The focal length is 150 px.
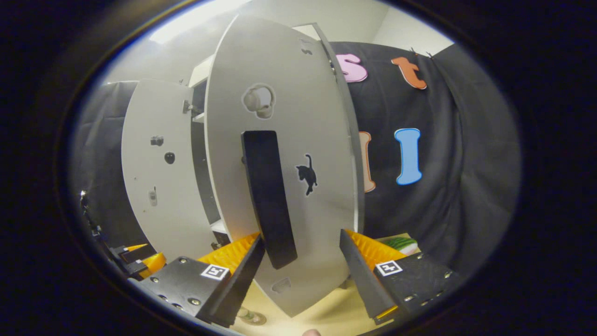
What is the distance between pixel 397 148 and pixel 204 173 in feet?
2.620

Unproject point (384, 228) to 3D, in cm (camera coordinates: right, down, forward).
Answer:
(44.5, 33.8, 63.0)

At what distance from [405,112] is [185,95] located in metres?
0.907

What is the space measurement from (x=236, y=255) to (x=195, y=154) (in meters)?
0.477

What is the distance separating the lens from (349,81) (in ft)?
1.825

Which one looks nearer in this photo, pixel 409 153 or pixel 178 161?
pixel 178 161

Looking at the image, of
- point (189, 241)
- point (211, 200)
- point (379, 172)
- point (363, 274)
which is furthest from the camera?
point (379, 172)

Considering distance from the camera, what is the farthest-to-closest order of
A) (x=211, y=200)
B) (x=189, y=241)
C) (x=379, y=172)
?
(x=379, y=172) > (x=211, y=200) > (x=189, y=241)

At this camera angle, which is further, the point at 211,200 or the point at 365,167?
the point at 365,167

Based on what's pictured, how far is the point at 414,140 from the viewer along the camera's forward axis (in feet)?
1.696

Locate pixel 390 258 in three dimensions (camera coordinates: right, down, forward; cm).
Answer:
(6.7, 7.2, 7.6)

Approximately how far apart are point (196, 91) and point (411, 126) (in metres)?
0.930

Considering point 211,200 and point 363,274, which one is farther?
point 211,200

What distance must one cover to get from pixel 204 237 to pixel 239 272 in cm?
47.5

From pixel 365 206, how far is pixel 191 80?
3.209 ft

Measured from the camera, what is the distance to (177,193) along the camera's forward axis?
0.327 metres

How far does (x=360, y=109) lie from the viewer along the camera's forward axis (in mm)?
573

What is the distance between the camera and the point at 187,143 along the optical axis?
1.252 feet

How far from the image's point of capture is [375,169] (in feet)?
1.984

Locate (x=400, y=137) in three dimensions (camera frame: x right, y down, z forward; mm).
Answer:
(457, -174, 539)

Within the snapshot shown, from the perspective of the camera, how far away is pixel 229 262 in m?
0.081

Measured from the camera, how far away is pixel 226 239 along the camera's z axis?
1.645 feet

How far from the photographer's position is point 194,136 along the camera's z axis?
41.7 cm
